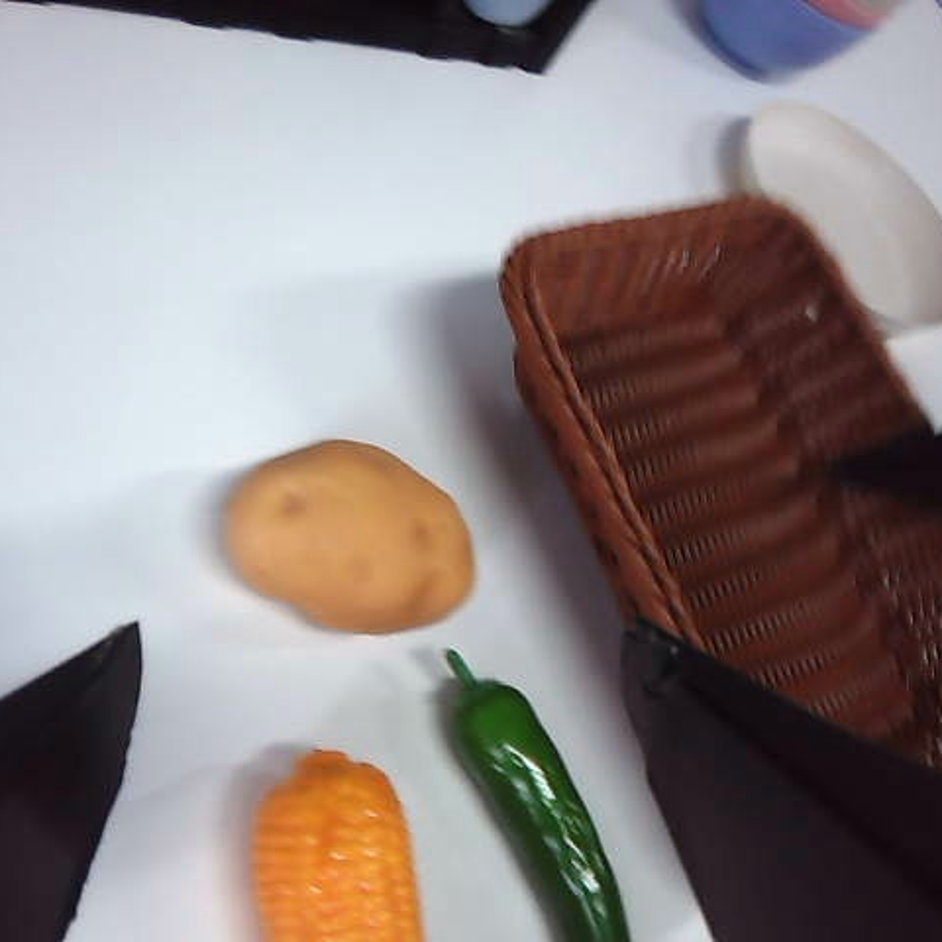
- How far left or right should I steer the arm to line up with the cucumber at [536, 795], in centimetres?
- Looks like 5.3 centimetres to the right.
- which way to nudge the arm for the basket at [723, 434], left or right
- The basket at [723, 434]? right.
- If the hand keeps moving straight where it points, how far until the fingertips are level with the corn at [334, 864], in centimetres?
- That'd be 8.1 centimetres.
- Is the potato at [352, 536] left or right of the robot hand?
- I'm going with left.
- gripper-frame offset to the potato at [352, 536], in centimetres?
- In the tool frame, the offset from the fingertips to the potato at [352, 536] is 1.0 centimetres to the left, 5.2 centimetres down and 15.5 centimetres forward.
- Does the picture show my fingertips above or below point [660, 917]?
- The fingertips appear above point [660, 917] in the picture.
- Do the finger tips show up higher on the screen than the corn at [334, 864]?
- Yes.
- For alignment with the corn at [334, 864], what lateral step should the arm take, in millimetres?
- Maybe 14 millimetres to the left.
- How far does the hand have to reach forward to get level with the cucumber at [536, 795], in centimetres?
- That'd be 13.6 centimetres.
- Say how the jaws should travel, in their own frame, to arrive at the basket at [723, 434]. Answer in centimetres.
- Shift 16.6 centimetres to the right, 6.4 centimetres down and 30.2 centimetres forward.
